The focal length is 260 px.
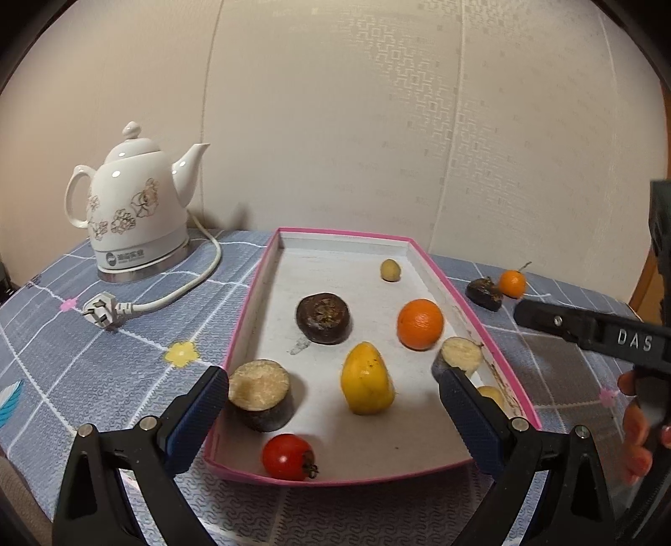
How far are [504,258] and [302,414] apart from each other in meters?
0.42

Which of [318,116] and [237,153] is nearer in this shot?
[318,116]

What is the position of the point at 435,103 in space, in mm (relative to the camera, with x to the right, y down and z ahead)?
(146, -270, 275)

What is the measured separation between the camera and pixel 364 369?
0.468 ft

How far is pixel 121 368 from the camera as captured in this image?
141mm

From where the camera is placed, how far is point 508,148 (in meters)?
0.29

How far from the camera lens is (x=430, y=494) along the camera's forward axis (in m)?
0.10

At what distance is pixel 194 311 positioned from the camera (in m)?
0.21

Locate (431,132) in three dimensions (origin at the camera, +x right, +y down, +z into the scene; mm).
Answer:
(140, -230, 300)

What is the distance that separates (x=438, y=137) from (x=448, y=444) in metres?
0.37

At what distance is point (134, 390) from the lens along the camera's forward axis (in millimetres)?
130

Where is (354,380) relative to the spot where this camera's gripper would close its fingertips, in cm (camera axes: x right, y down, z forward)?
(1.2, 1.6, 1.2)

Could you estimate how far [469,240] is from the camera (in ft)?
1.24

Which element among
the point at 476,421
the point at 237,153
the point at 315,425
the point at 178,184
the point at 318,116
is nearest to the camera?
the point at 476,421

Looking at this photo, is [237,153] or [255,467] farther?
[237,153]

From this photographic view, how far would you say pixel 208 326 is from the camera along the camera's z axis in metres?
0.20

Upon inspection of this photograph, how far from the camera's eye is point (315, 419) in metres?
0.14

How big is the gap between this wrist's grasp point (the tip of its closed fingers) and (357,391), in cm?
2.8

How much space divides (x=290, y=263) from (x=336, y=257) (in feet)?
0.20

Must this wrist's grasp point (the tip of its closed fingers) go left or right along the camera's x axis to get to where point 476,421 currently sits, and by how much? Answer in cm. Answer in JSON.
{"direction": "right", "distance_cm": 4.9}

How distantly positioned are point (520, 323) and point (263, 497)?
18.2 cm

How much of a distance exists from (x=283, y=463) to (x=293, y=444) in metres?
0.01

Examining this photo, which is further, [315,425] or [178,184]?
[178,184]

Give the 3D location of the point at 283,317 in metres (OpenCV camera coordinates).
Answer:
(-0.043, 0.021, 0.218)

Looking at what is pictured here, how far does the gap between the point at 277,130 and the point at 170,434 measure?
38.4 cm

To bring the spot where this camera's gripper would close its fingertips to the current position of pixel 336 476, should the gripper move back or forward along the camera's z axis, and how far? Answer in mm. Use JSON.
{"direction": "back", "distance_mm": 21}

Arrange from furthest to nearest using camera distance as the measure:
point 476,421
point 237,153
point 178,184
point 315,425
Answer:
point 237,153
point 178,184
point 315,425
point 476,421
